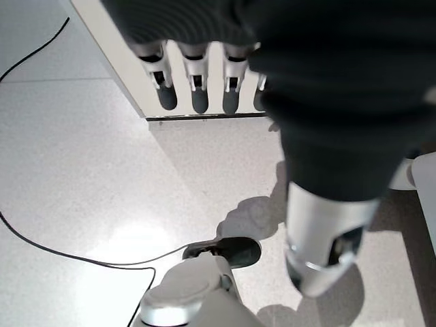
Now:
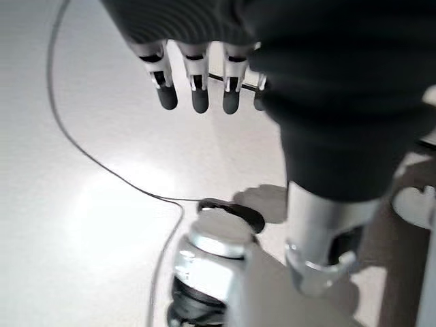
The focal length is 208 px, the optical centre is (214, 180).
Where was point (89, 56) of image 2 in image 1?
[22, 144]
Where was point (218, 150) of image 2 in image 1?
[185, 189]
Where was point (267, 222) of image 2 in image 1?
[262, 245]
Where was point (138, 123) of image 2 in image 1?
[93, 192]
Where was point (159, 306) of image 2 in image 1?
out of view
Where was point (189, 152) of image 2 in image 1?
[156, 202]
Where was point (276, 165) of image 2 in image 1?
[248, 182]
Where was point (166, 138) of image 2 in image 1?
[127, 197]
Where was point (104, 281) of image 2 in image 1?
out of view
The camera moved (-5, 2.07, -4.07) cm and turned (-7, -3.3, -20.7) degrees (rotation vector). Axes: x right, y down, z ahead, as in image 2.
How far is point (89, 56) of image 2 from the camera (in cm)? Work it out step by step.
Match in image 1: (22, 144)
Lens distortion: too large to triangulate
Estimated depth ≈ 65.9 cm
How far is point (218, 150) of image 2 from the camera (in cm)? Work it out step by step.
Match in image 1: (185, 189)
Lens distortion: small
Without the rotation = (185, 189) rotated by (7, 3.3, 20.7) degrees = (200, 155)
Shift in x = 200 − 218 = -18 px
Pixels from centre = 200 − 214 = -14 px
Depth = (focal length × move right − pixels from centre × move ahead) / shift = (208 × (-5) − (-14) × (-4.07)) / (-18) = (-1040 − 56.98) / (-18) = -1096.98 / (-18) = 60.9 cm
